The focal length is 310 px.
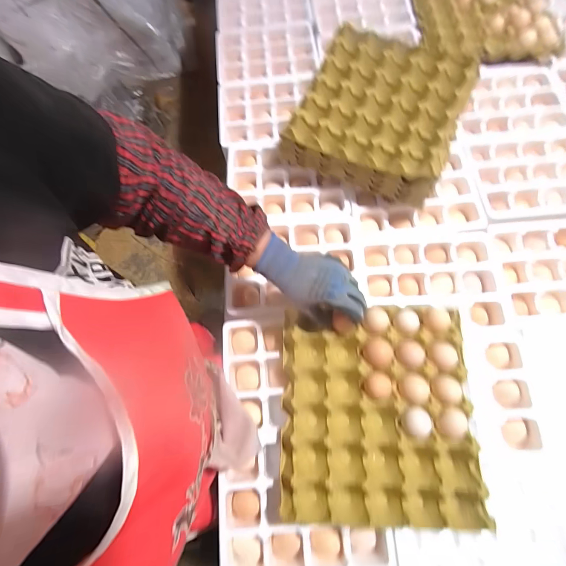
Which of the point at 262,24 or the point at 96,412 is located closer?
the point at 96,412

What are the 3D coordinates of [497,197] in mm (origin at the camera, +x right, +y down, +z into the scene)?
(415, -167, 597)

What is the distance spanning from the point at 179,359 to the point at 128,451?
11.8cm

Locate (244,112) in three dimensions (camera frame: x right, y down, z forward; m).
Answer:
(-0.090, -0.393, 0.708)

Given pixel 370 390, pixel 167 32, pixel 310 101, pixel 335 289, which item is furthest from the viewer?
pixel 167 32

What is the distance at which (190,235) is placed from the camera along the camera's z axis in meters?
0.393

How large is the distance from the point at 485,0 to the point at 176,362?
106.5cm

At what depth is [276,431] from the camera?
1.572ft

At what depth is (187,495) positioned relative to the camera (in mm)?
234

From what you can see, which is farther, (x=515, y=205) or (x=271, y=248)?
(x=515, y=205)

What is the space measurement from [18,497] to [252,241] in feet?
1.012

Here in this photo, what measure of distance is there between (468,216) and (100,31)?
1.372 m

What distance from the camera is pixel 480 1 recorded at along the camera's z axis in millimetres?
748

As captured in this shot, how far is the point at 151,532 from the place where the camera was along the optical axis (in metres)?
0.206

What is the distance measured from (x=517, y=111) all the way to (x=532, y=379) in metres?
0.581

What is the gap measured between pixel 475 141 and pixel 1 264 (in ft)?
2.591

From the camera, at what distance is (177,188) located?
1.205 feet

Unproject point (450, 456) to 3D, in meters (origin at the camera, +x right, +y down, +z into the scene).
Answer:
(0.239, 0.248, 0.440)

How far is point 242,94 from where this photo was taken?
71.2cm

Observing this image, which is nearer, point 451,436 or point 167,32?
point 451,436

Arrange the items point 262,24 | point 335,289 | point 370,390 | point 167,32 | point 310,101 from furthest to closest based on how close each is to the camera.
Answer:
point 167,32 → point 262,24 → point 310,101 → point 370,390 → point 335,289

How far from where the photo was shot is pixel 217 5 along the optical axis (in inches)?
33.62

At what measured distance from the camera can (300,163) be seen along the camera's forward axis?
1.945 feet
